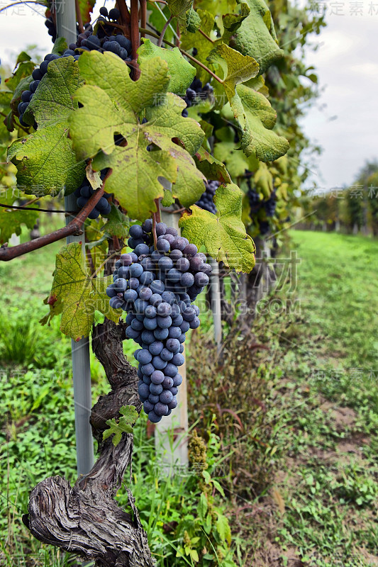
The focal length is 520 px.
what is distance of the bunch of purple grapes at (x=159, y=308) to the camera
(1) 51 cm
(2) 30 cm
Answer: 1
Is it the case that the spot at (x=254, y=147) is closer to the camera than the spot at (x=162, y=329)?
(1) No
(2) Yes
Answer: 1
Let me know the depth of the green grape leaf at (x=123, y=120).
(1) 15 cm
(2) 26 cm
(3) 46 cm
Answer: 3
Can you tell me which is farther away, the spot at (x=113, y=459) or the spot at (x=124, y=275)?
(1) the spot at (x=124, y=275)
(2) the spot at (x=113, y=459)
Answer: 2
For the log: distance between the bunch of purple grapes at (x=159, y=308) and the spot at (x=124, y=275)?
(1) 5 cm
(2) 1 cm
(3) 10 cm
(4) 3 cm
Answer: 1
